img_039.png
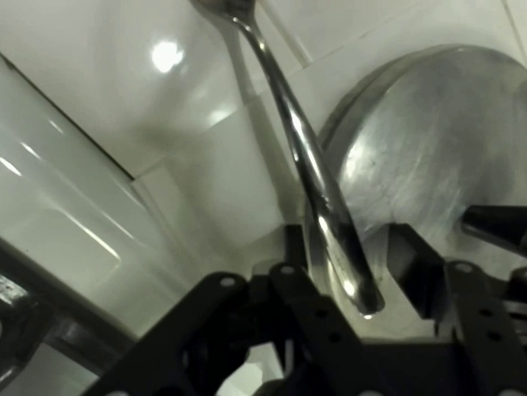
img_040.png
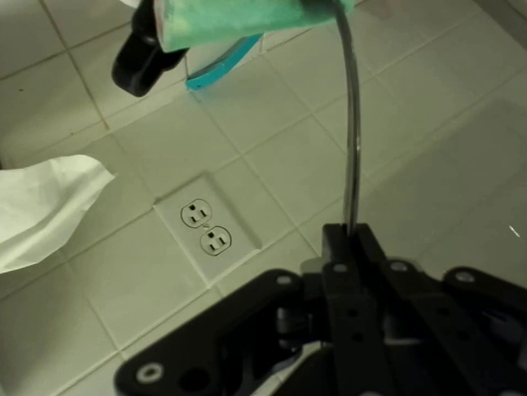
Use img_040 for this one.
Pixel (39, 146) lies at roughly 17.2 inches from the camera.
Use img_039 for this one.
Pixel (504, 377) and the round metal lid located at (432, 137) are 4.6 inches apart.
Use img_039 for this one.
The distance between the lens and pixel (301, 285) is 4.6 inches.
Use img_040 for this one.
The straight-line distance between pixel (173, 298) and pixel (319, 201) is 7.7 inches.
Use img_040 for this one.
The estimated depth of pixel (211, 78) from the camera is 19.5 inches.
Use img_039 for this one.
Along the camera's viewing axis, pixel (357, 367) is 3.0 inches out.
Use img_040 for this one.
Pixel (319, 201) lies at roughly 18.7 inches from the camera.
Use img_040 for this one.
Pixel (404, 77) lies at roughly 21.8 inches from the camera.
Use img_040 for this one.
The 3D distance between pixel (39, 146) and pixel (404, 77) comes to 18.2 inches.
